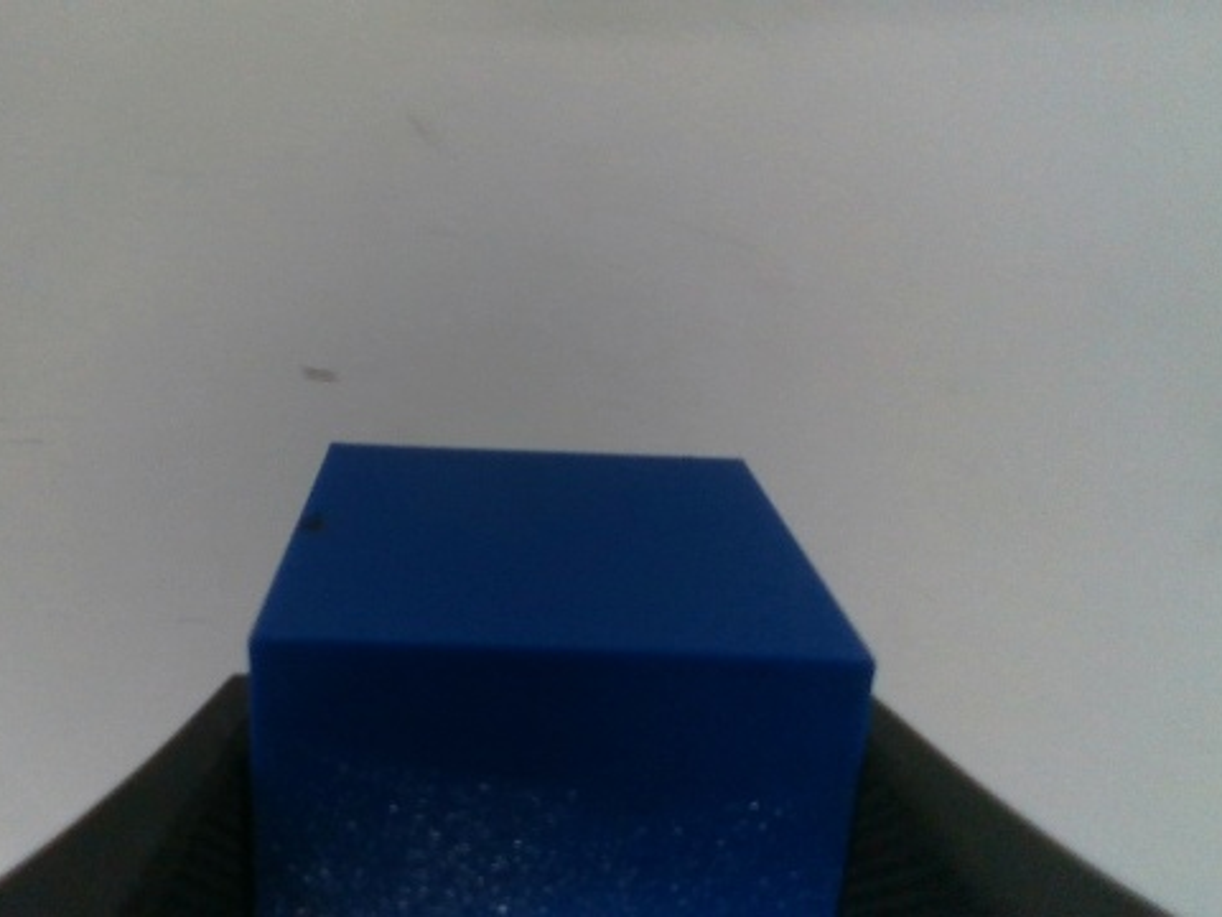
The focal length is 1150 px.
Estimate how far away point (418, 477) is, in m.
0.15
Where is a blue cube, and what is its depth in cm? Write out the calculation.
Pixel: (563, 663)
Opposite edges: (253, 681), (869, 681)
Apparent size = 869 - 253 = 616 px
Actual size ≈ 5.5 cm
Depth = focal length · actual size / apparent size = 1150 · 5.5 / 616 = 10.3 cm
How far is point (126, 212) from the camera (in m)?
0.27
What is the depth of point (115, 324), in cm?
27.6
